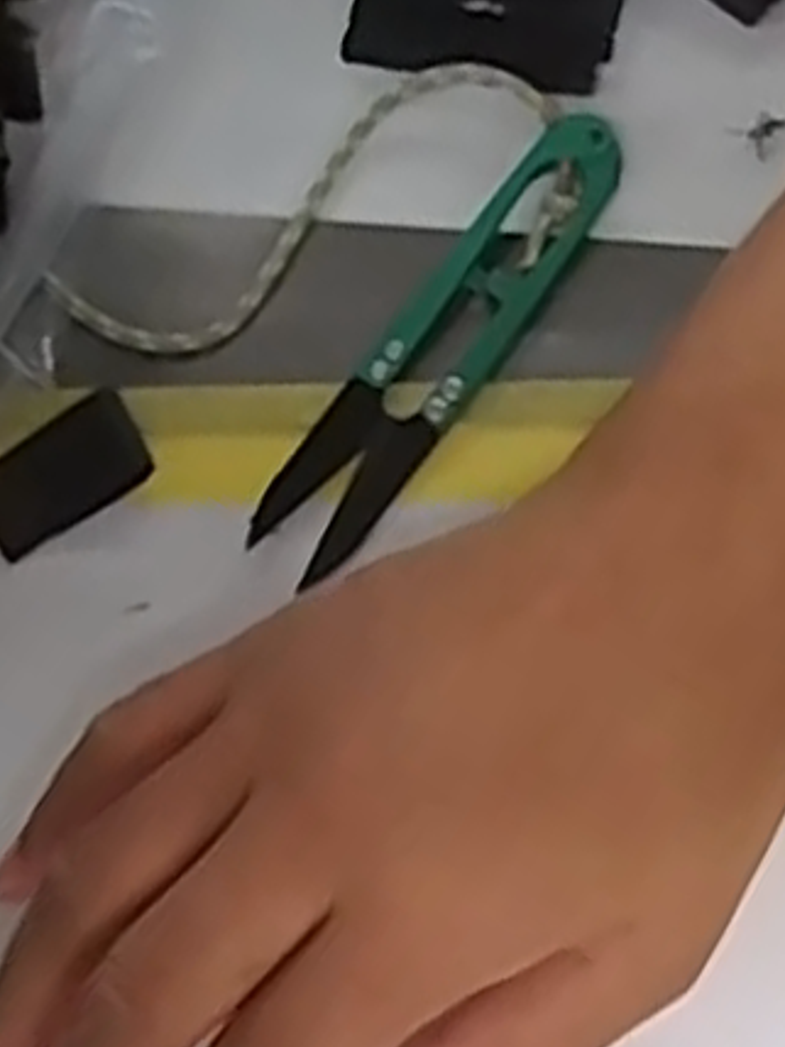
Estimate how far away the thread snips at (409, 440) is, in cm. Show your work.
Opposite edges: (594, 113), (252, 546)
True span ≈ 10.7 cm
Span in the image = √((594 − 252)² + (546 − 113)²) = 552 px
Focal length ≈ 1570 px
Distance from the camera = focal length × true span / span in the image = 1570 × 10.7 / 552 = 30.4 cm
